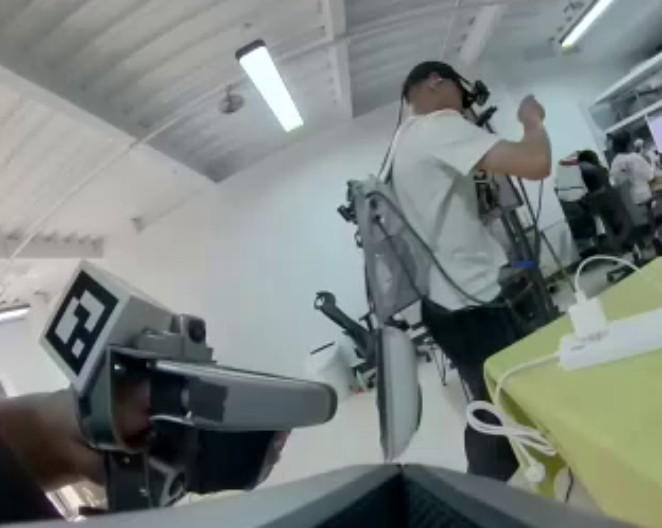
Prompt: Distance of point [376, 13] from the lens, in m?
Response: approximately 2.326 m

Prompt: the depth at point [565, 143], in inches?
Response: approximately 121.1 in

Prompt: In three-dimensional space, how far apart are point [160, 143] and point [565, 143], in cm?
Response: approximately 422.6 cm

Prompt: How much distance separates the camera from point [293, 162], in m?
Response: approximately 3.632 m

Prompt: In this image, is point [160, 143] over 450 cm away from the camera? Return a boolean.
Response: false

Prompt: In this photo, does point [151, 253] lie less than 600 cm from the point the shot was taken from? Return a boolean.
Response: true

